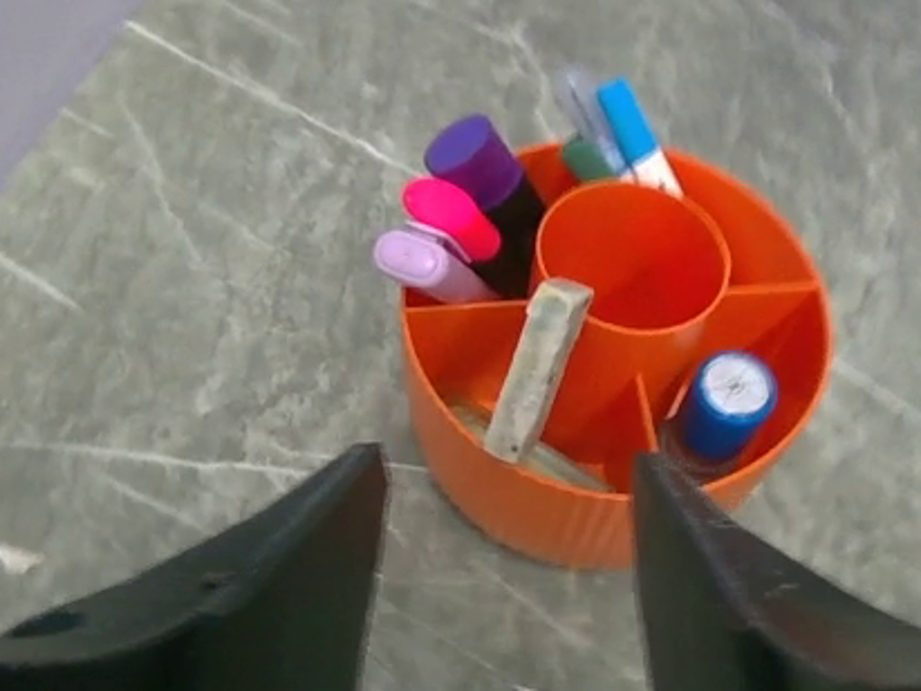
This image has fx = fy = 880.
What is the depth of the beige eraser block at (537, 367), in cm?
26.2
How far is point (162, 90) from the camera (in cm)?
43.8
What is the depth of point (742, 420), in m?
0.282
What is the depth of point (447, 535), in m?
0.347
